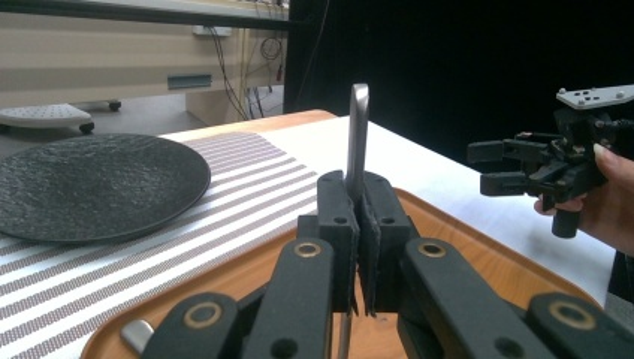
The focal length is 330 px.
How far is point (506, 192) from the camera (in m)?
0.328
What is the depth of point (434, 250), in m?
0.072
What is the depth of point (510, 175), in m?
0.321
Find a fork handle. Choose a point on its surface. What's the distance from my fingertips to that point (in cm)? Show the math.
Where the fingertips would meet: pixel (345, 200), depth ≈ 11.4 cm
Fork handle: pixel (358, 126), depth ≈ 8.7 cm
Forward = object depth − fingertip depth = 8.7 − 11.4 = -2.7 cm
Right of the fingertips ≈ 0.1 cm
Down from the fingertips ≈ -2.1 cm
Distance = √(forward² + right² + down²) = √((-2.7)² + 0.1² + (-2.1)²) = 3.4 cm
